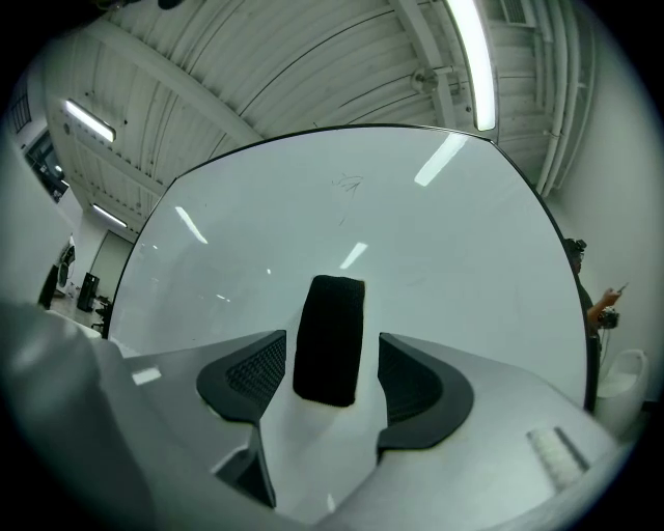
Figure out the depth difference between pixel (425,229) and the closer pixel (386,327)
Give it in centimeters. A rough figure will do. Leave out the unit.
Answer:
4
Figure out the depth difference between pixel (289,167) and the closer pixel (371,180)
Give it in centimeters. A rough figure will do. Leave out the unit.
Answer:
5
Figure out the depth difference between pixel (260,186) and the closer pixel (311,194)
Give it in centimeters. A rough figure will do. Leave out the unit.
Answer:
3
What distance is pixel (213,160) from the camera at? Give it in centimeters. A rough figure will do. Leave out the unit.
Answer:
39
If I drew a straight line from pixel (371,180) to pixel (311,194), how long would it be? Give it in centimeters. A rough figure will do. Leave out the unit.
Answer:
10
